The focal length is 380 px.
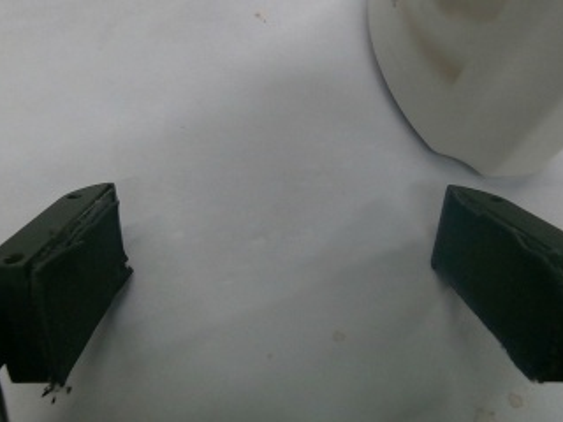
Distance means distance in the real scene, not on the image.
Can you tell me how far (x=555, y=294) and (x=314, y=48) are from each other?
107 mm

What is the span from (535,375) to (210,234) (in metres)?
0.078

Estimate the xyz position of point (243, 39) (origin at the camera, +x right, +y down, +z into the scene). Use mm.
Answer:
(-14, -62, 137)

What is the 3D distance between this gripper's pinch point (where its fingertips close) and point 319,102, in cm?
4.7

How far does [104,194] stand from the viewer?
0.085m

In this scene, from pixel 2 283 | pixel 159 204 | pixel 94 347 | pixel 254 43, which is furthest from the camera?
pixel 254 43

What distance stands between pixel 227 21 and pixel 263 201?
0.074m

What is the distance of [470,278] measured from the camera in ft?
0.283

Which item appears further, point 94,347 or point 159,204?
point 159,204

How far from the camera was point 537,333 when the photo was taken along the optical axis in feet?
0.231

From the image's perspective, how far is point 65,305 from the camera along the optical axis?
0.067m

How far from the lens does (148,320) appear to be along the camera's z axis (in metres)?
0.097

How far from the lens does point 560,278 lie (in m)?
0.065

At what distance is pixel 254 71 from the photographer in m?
0.131

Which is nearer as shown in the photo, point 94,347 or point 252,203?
point 94,347

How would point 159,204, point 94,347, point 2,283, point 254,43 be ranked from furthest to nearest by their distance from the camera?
point 254,43
point 159,204
point 94,347
point 2,283

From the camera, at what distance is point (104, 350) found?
3.49 inches

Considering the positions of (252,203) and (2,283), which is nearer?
(2,283)

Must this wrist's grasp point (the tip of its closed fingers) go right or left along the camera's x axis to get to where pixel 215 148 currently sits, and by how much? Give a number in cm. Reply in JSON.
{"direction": "left", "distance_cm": 2.2}

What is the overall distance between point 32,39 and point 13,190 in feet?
0.199

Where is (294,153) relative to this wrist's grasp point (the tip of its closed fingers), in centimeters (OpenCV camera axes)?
(0.2, -2.5, 0.6)

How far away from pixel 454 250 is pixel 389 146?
0.044 metres

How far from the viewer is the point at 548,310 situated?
0.068 metres

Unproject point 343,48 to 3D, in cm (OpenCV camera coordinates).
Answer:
(2.2, -5.8, 13.8)

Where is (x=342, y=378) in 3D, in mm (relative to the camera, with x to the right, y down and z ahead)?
(15, 42, 96)

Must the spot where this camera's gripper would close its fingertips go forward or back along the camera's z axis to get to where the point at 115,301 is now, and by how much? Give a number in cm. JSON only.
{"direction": "back", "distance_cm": 2.2}

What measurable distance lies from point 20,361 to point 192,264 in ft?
0.157
